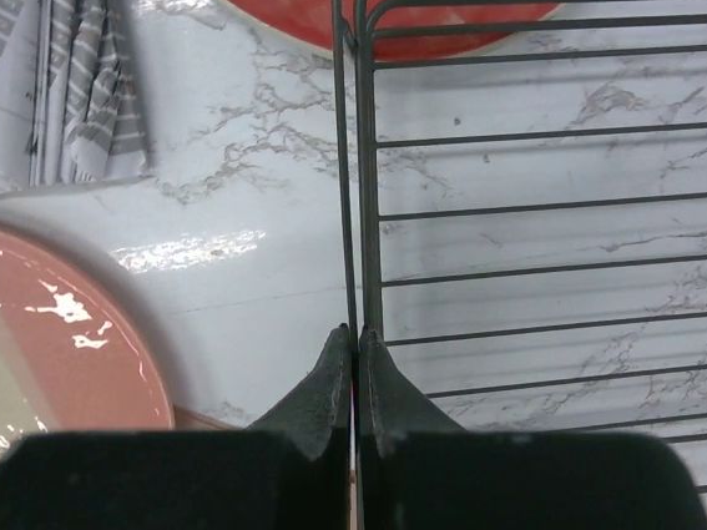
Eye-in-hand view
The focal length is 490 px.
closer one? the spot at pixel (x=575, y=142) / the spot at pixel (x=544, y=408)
The spot at pixel (x=575, y=142).

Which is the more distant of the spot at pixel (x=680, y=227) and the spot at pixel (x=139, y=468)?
The spot at pixel (x=680, y=227).

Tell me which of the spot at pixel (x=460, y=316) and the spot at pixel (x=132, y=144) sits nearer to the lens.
The spot at pixel (x=132, y=144).

